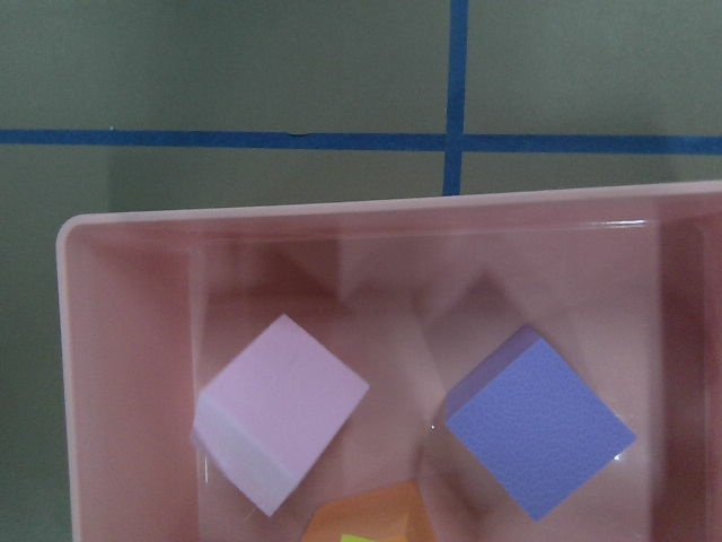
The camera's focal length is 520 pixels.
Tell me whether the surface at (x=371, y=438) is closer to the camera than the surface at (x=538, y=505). nope
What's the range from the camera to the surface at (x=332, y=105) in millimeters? 333
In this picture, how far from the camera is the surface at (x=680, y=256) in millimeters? 305
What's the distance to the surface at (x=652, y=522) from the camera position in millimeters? 306
